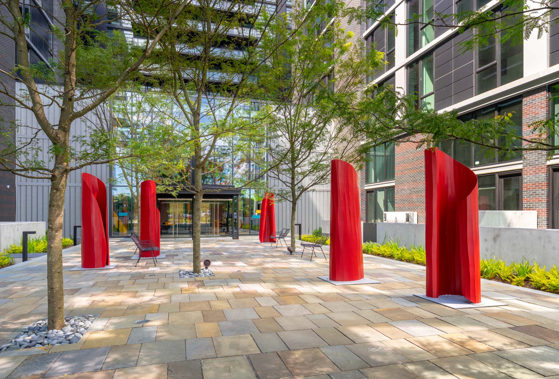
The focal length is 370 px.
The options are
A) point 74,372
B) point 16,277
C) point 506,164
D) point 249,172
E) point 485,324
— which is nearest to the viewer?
point 74,372

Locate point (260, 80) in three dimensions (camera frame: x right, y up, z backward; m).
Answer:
(-0.58, 3.31, -11.22)

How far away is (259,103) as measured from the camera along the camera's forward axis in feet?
41.8

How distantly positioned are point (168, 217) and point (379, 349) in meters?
22.2

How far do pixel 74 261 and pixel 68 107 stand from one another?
887cm

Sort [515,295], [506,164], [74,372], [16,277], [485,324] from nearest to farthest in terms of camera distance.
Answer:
1. [74,372]
2. [485,324]
3. [515,295]
4. [16,277]
5. [506,164]

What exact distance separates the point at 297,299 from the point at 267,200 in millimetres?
13116

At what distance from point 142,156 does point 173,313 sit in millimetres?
2599

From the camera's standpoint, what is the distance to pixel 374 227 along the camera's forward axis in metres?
17.1

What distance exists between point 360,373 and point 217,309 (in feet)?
10.1

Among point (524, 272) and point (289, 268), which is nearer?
point (524, 272)

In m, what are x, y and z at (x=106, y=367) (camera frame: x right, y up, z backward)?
(-1.82, -1.87, -3.88)

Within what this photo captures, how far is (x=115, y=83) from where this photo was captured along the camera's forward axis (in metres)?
5.14

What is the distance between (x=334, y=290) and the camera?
7.83 meters

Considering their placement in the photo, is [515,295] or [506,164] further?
[506,164]

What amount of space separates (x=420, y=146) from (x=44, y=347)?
554 centimetres

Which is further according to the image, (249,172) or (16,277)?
(249,172)

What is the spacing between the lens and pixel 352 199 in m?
8.49

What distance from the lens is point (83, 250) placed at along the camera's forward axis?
34.8 feet

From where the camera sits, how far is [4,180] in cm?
2202

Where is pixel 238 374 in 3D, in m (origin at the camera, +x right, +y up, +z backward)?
(-0.41, -1.87, -3.72)

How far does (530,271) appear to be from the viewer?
8.62 meters

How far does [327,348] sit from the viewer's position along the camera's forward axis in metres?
4.45
